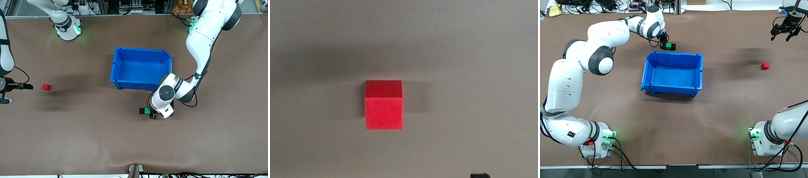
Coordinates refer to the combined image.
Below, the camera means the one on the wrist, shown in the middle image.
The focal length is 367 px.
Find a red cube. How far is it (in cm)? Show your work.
Position in the image: (383, 106)
Edges: (384, 80), (384, 129)
Size in pixels = 129 − 80 = 49 px
True size ≈ 4.7 cm
Depth = focal length × true size ÷ size in pixels = 367 × 4.7 ÷ 49 = 35.2 cm
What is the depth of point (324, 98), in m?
0.37
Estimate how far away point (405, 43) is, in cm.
34.7
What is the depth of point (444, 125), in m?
0.38
